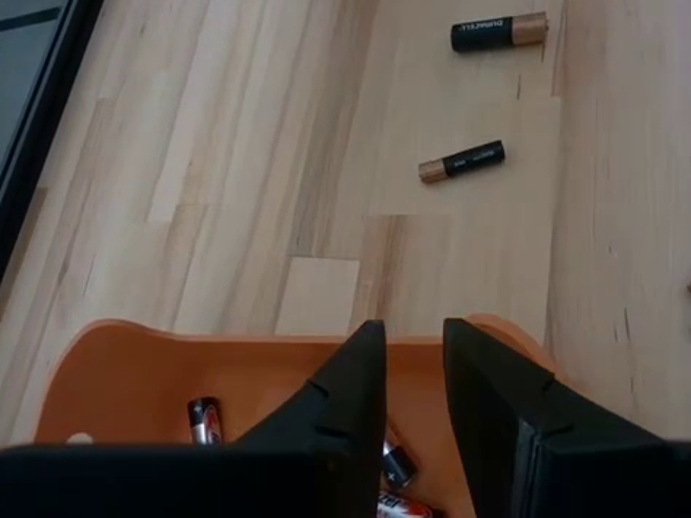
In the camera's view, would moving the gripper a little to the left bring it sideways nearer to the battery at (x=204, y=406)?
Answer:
yes
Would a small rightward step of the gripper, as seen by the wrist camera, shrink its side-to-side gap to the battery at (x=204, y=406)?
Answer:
no
